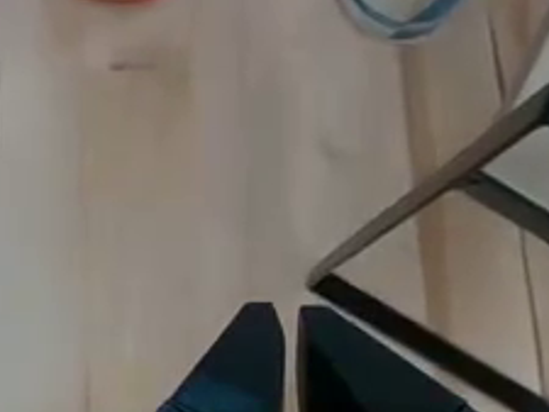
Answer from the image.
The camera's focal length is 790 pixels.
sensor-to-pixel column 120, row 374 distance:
0.290 metres.
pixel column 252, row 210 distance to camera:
0.315 metres.
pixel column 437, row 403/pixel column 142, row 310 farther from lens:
Pixel column 142, row 310.
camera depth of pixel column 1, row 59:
0.310 metres.
